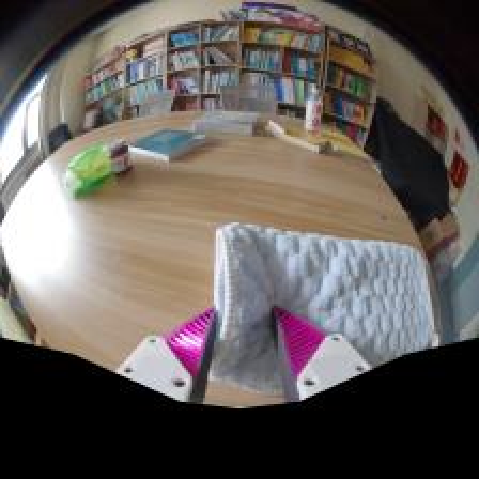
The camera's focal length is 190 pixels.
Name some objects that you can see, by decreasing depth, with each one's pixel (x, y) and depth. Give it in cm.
1. gray chair: [157, 103], 150.5 cm
2. wooden bookshelf: [330, 116], 147.8 cm
3. yellow book: [358, 114], 133.0 cm
4. gray chair: [240, 97], 113.0 cm
5. yellow book: [332, 142], 58.0 cm
6. gray book: [229, 122], 54.8 cm
7. white bottle: [313, 105], 51.5 cm
8. teal book: [167, 144], 46.9 cm
9. dark brown jar: [118, 150], 33.3 cm

